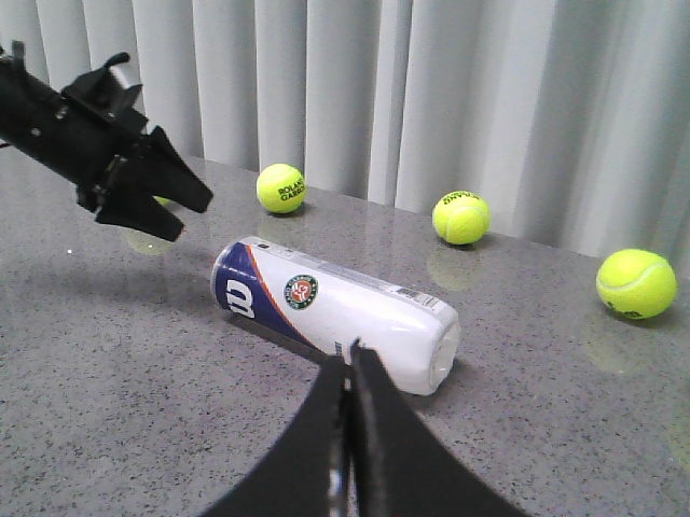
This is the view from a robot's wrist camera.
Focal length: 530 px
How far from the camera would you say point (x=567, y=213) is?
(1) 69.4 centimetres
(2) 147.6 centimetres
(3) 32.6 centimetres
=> (1)
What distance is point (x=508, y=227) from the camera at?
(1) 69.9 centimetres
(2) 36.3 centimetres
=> (1)
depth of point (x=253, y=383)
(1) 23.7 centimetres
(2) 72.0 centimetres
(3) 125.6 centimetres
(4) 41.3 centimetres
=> (4)
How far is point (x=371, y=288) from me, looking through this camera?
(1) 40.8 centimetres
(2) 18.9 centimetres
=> (1)
